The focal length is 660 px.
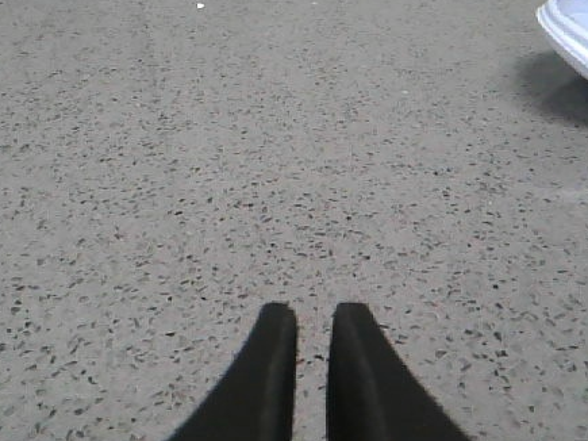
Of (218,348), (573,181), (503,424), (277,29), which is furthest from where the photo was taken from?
(277,29)

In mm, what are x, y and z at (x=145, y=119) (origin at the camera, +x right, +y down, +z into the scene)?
(-66, -45, 296)

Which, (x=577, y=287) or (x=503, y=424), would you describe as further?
(x=577, y=287)

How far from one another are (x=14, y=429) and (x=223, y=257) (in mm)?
77

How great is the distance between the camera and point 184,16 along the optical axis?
0.399 meters

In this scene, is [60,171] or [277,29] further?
[277,29]

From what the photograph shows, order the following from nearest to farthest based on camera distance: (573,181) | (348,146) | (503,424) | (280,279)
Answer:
(503,424) → (280,279) → (573,181) → (348,146)

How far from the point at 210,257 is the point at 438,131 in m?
0.121

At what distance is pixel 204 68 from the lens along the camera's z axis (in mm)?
339

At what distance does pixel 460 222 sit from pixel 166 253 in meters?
0.102

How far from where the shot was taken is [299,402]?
0.581 feet

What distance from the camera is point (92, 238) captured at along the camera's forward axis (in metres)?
0.229

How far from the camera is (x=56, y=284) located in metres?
0.212

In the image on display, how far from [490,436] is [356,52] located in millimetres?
235

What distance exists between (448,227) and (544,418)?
77 millimetres

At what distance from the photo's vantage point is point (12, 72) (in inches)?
13.22

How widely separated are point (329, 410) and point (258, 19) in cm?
32.2

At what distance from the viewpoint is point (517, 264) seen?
21.6cm

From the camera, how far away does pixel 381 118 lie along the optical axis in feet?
0.968

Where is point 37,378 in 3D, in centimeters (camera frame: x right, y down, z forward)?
(-6.8, 4.1, 18.4)

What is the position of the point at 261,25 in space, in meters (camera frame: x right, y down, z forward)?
(-0.019, -0.116, 0.388)

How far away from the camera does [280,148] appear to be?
0.275m

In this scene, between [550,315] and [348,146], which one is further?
[348,146]
